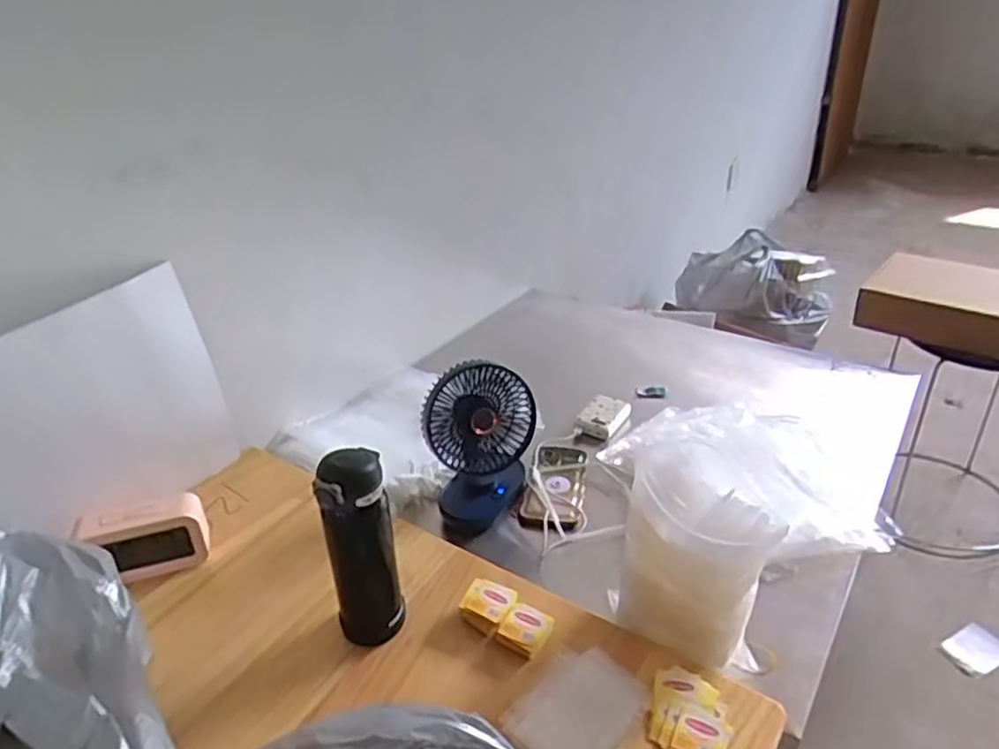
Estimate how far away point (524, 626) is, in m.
0.713
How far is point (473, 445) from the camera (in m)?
0.892
